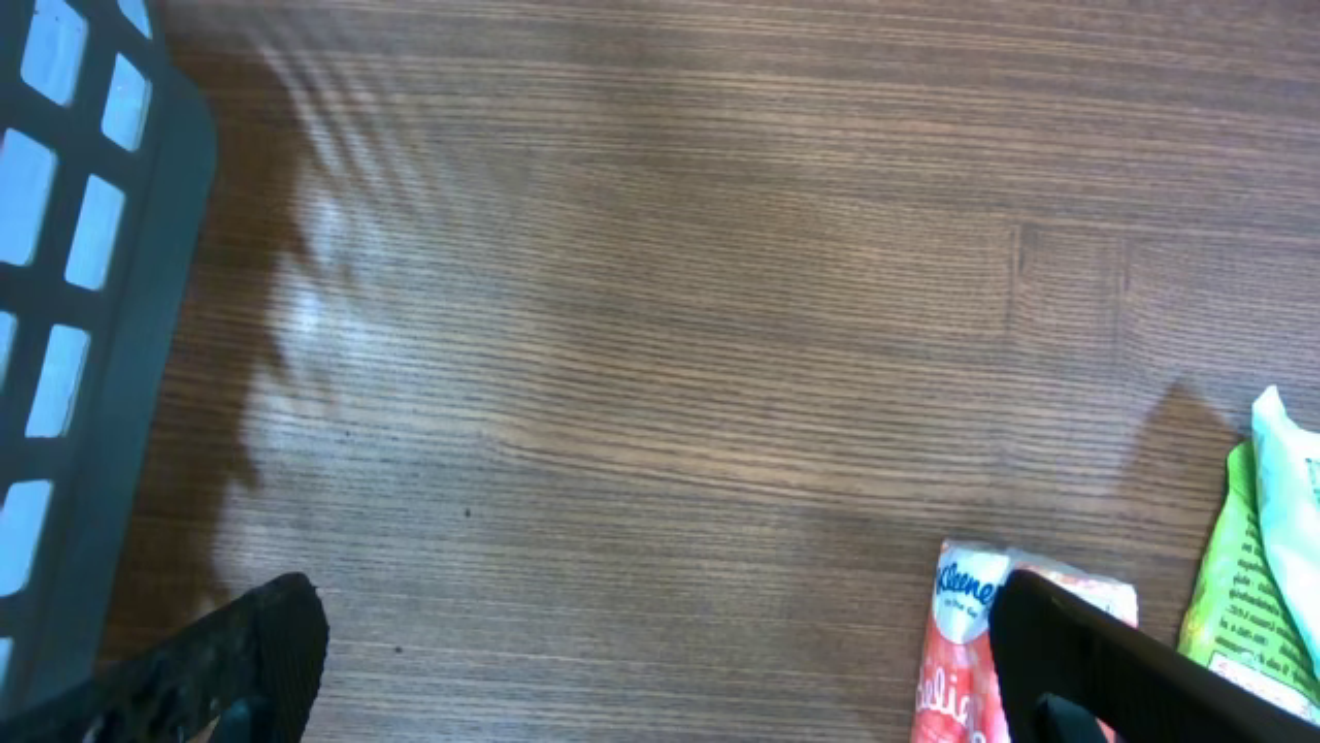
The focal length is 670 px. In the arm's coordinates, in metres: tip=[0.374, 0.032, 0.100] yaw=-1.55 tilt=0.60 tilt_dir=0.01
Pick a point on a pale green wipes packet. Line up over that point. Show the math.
Pale green wipes packet: at (1240, 638)
Where the gripper would land: (653, 535)
Error right in the picture ≈ 0.169 m
Error up in the picture ≈ -0.027 m
Picture right, in the arm's axes = (cos(yaw), sin(yaw)) = (cos(-1.55), sin(-1.55)) = (0.021, -1.000)
Picture up, in the arm's axes = (-sin(yaw), cos(yaw)) = (1.000, 0.021)
Move = error right · picture right + error up · picture up = 0.169 · (0.021, -1.000) + (-0.027) · (1.000, 0.021) = (-0.023, -0.170) m
Goal = tip + move = (0.374, 0.032) + (-0.023, -0.170) = (0.351, -0.138) m
Distance to move = √((-0.023)² + (-0.170)²) = 0.172 m
Lined up already (within 0.02 m)? 0.172 ≥ 0.02, so no
